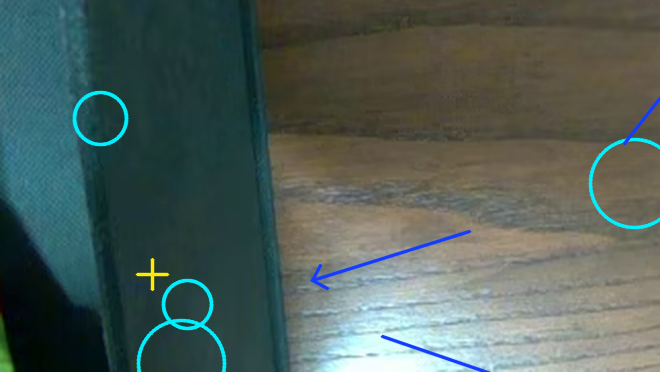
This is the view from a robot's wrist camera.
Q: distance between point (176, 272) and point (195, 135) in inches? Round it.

1

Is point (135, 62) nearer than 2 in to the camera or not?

no

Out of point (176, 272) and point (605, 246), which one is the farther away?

point (605, 246)

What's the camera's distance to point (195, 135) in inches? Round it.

4

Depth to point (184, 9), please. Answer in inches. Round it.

4

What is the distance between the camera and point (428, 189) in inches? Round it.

6

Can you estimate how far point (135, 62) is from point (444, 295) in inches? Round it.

4

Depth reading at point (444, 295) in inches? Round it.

6

